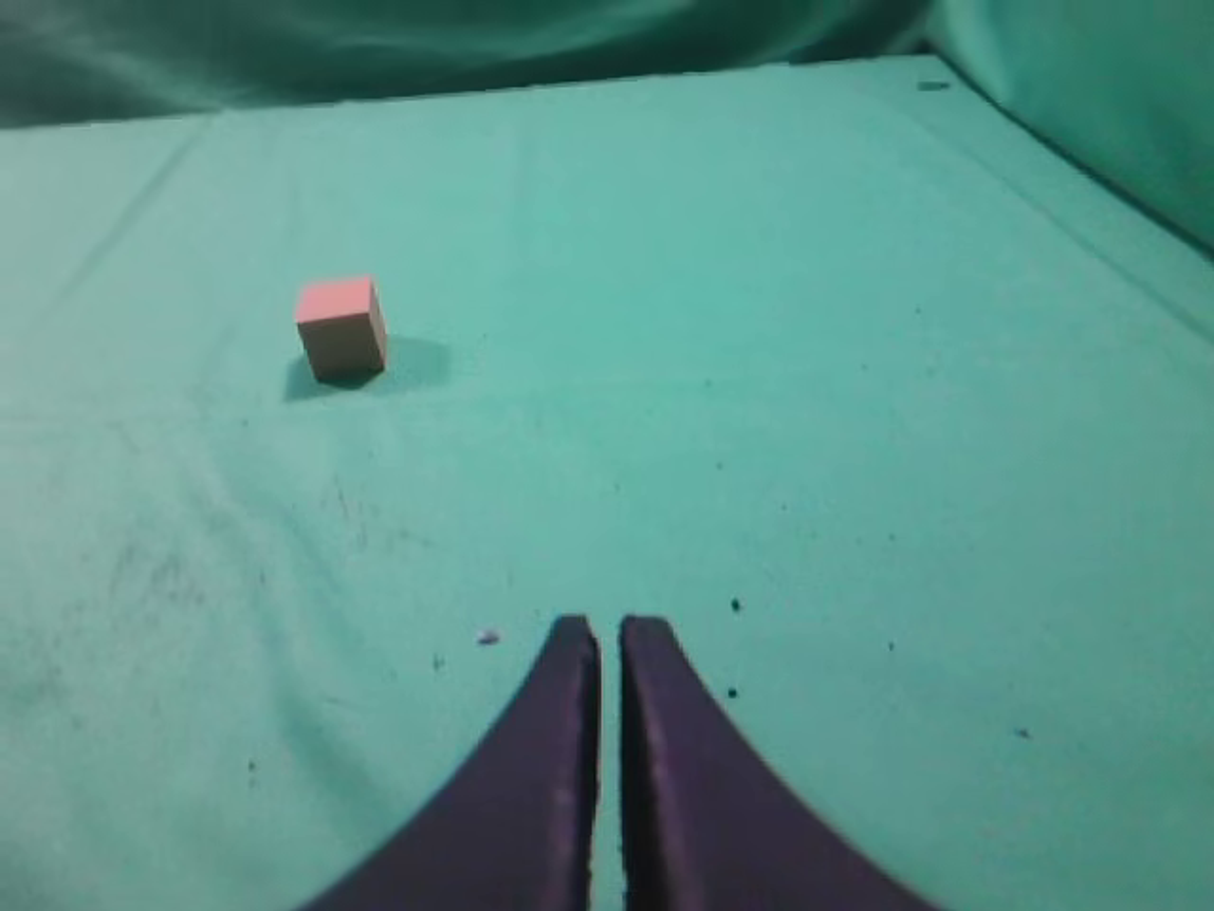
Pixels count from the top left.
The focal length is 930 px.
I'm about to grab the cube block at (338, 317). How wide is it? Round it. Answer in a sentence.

The real-world width of the cube block at (338, 317) is close to 3 cm.

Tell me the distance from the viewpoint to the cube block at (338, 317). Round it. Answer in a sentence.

From where the picture was taken, the cube block at (338, 317) is about 39 cm away.

